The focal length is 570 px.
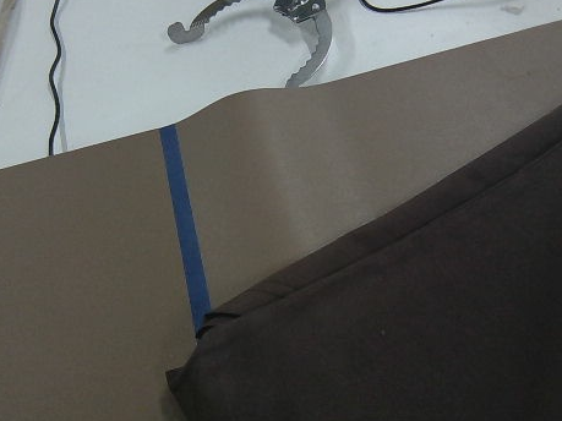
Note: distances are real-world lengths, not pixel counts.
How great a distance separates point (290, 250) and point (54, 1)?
0.458m

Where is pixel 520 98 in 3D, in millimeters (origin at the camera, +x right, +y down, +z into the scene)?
(139, -65, 332)

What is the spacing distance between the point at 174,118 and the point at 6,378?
275 millimetres

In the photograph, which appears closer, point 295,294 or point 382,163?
point 295,294

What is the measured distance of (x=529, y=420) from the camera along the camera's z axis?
0.791 feet

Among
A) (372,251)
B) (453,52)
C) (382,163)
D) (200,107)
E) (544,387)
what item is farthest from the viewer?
(200,107)

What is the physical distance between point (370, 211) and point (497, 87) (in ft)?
0.373

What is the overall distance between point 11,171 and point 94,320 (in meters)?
0.120

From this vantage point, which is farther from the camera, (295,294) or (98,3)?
(98,3)

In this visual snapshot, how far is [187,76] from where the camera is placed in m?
0.518

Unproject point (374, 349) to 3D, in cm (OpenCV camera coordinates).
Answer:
(4.3, 6.4, 26.3)

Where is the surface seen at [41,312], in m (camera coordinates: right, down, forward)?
(-0.123, 0.053, 0.292)

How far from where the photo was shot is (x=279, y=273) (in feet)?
0.936

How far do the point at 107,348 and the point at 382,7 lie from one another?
0.413 meters

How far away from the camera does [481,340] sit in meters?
0.261

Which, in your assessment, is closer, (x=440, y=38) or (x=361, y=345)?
(x=361, y=345)

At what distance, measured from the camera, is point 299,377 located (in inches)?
10.15

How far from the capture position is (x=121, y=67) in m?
0.533

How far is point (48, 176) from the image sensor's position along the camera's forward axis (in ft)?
1.108

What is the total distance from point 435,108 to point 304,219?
0.106 meters

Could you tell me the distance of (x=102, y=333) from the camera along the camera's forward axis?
282 mm

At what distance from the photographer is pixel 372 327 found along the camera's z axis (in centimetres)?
26.8

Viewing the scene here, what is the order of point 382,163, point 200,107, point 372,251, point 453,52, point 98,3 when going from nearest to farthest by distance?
1. point 372,251
2. point 382,163
3. point 453,52
4. point 200,107
5. point 98,3
